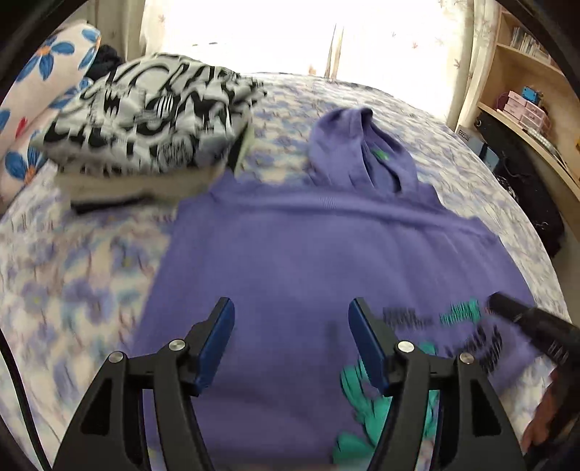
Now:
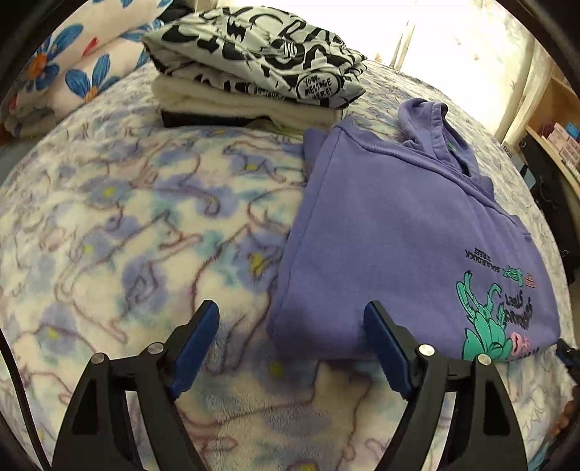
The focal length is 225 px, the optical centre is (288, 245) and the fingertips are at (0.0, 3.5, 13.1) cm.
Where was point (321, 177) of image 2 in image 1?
[175, 265]
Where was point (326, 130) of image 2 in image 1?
[196, 199]
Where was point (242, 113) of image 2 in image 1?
[128, 193]
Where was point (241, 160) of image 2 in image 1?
[121, 255]
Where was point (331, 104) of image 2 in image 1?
[199, 164]
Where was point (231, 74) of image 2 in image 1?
[105, 160]
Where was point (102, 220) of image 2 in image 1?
[35, 326]
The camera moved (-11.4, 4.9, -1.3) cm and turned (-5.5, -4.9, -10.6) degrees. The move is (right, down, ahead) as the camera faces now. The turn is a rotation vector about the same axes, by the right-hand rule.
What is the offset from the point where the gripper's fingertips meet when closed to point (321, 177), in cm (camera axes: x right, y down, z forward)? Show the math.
Same point in image 1: (175, 265)
Lens distortion: too large to triangulate
Depth: about 18.7 cm
Right of the camera: about 2.8 cm
Down from the camera: about -6.0 cm
Offset = (right, down, depth) - fingertips = (2.8, -6.0, 18.7) - (0.0, 3.5, 13.1) = (2.8, -9.5, 5.6) cm
If I closed now, would that point be between the fingertips? no
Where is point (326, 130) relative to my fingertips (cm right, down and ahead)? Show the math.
Same point in image 1: (196, 199)
Lens distortion: too large to triangulate
Depth: about 26.5 cm
Right of the camera: about 5.0 cm
Down from the camera: about -15.2 cm
Offset = (right, down, depth) - fingertips = (5.0, -15.2, 26.5) - (0.0, 3.5, 13.1) = (5.0, -18.7, 13.4) cm
If I closed now, would that point be between the fingertips? no
